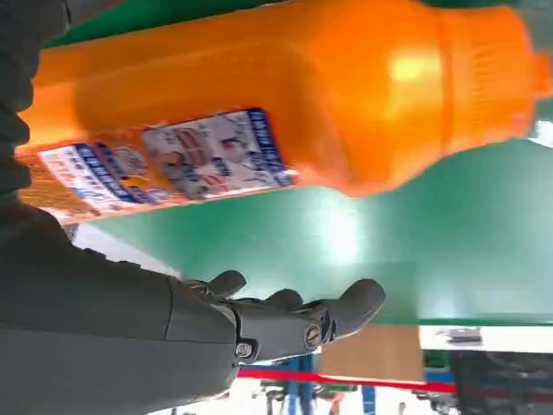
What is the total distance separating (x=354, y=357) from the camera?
79.2 cm

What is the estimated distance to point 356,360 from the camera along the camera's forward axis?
79.0cm

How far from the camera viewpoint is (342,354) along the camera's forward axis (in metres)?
0.802

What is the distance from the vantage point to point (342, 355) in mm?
802

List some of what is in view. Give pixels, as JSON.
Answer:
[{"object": "bottle", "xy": [308, 113]}]

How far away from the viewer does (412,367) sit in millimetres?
749

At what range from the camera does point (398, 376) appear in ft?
2.467
